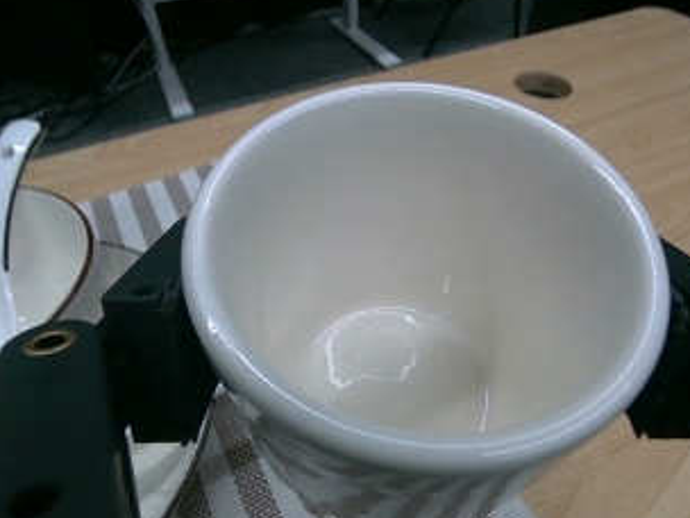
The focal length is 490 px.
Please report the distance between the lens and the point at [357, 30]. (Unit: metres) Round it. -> Roughly 2.0 meters from the viewpoint.
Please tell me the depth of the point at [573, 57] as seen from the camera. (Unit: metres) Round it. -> Its depth is about 0.4 meters.
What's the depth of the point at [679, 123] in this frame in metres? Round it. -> Estimated at 0.4 meters.
